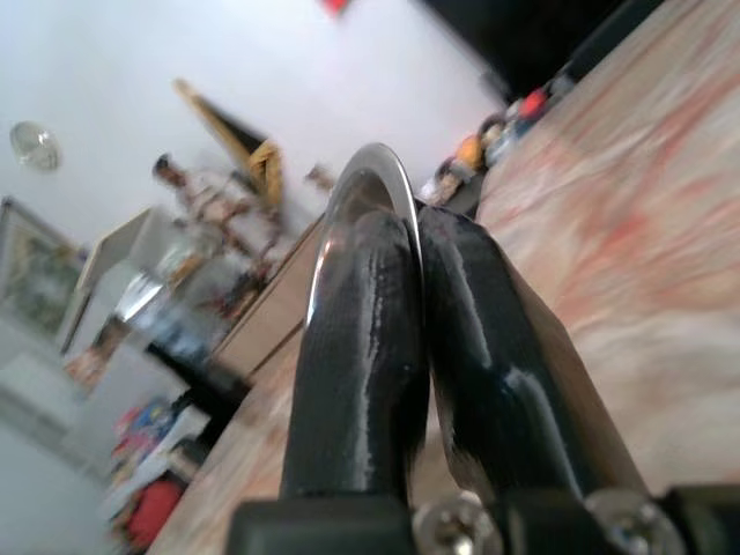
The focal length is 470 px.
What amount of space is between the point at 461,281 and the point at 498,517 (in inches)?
1.20

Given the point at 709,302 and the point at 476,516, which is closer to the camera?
the point at 476,516

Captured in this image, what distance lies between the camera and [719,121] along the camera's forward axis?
346 millimetres

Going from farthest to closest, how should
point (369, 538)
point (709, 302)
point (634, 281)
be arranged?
point (634, 281) → point (709, 302) → point (369, 538)

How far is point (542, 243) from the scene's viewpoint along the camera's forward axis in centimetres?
44.1

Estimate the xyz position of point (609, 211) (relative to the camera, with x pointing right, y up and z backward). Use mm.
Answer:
(198, 52, -383)

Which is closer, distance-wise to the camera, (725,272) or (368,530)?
(368,530)

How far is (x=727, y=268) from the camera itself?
244mm

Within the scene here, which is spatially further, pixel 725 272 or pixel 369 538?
pixel 725 272

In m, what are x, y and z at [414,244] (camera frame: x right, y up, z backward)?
(0.008, 0.005, -0.083)

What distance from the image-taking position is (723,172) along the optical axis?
301 mm

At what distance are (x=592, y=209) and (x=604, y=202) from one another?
0.46 inches

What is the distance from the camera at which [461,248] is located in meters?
0.07

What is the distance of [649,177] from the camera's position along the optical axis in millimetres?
371

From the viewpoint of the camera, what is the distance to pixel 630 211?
1.173 ft

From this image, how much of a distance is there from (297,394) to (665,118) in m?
0.47

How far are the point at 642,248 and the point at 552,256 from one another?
0.319 ft

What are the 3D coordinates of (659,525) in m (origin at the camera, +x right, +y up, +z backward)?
(0.034, -0.029, -0.054)

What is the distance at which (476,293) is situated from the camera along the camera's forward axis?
6.6 cm

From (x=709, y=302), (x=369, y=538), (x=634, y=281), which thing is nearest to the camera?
(x=369, y=538)

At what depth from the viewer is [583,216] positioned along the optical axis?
0.41 meters

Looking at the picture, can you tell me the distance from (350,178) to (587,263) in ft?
0.89

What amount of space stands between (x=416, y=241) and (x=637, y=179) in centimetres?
37.4
